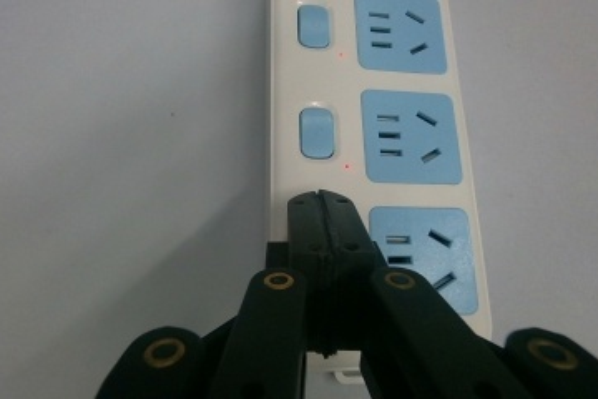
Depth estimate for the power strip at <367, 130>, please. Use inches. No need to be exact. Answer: Around 5 inches.
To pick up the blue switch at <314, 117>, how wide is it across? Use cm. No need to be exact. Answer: Around 1 centimeter across.
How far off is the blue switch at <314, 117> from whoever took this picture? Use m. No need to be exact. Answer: The blue switch at <314, 117> sits about 0.13 meters away.
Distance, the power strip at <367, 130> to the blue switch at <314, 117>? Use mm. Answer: ~19 millimeters
